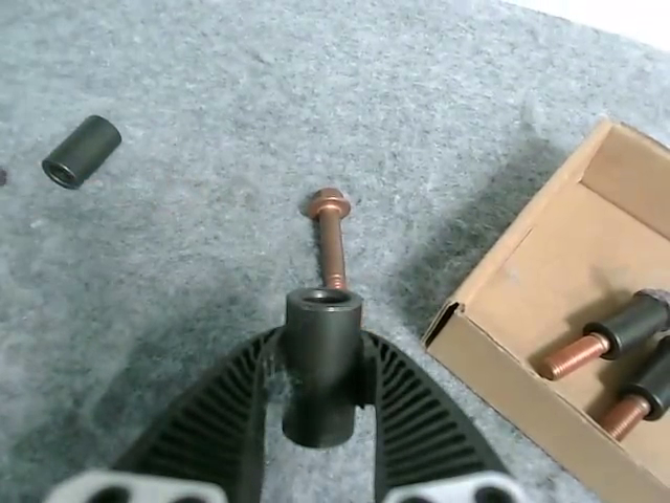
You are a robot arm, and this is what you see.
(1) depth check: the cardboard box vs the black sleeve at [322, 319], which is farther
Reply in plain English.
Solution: The cardboard box is the more distant one.
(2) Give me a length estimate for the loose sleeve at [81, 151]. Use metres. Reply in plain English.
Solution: It measures roughly 0.037 m.
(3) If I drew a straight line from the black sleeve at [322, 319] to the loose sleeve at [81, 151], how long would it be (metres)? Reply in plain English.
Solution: Estimated: 0.159 m.
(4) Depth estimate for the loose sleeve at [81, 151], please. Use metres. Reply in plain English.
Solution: Close to 0.208 m.
